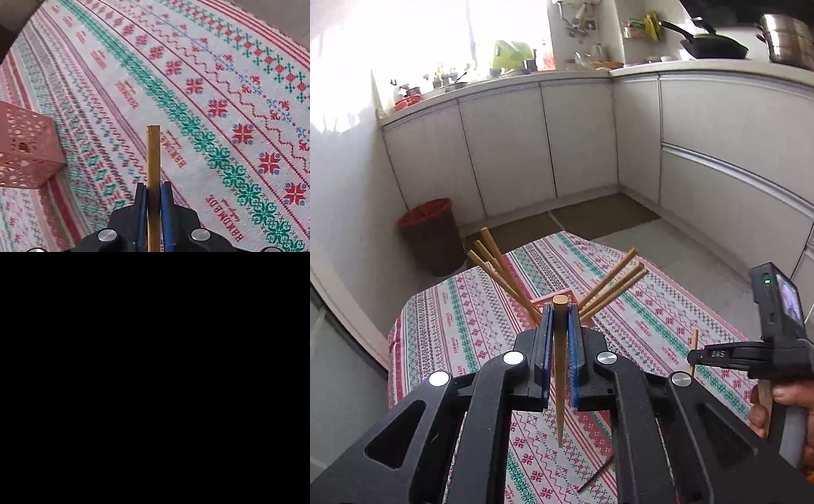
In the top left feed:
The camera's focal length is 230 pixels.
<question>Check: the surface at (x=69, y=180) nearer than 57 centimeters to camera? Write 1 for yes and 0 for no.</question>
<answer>1</answer>
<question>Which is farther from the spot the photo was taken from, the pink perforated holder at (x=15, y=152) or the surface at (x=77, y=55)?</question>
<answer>surface at (x=77, y=55)</answer>
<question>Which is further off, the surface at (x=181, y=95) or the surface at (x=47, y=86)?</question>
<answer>surface at (x=47, y=86)</answer>
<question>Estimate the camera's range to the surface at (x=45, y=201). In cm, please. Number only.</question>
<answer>24.7</answer>
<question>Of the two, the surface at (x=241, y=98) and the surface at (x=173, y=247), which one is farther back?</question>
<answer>surface at (x=241, y=98)</answer>
